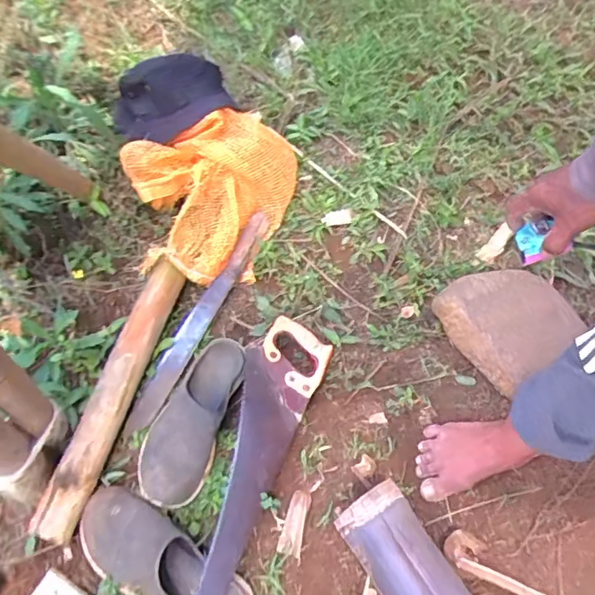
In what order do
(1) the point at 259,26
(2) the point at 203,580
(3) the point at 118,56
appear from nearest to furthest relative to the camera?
(2) the point at 203,580, (3) the point at 118,56, (1) the point at 259,26

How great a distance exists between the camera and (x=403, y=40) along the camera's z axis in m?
1.289

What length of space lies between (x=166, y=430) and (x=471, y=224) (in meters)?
0.685

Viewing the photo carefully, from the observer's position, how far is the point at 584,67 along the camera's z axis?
1.262 meters

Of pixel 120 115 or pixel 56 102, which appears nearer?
pixel 56 102

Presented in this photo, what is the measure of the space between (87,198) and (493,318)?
0.708m

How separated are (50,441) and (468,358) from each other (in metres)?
0.669

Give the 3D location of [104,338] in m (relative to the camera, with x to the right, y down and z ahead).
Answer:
(-0.311, 0.066, 0.847)

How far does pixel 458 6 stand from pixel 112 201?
3.324 ft

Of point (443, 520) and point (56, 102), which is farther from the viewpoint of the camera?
point (56, 102)

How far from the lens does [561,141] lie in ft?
3.782

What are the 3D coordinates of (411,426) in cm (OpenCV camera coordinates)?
(18.8, 21.1, 86.4)

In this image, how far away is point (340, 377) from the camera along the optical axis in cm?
89.8

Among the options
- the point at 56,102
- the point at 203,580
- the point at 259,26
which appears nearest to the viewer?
the point at 203,580

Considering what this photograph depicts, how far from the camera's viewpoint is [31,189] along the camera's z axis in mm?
820

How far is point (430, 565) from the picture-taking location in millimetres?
682

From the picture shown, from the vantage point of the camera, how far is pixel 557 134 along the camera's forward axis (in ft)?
3.810

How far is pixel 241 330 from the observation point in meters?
0.932

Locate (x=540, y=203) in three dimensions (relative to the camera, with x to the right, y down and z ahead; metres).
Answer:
(0.275, -0.107, 0.596)

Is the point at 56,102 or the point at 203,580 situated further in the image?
the point at 56,102

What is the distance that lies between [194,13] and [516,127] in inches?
32.72

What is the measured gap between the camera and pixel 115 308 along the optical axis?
3.124 feet

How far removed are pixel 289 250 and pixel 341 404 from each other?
306 millimetres
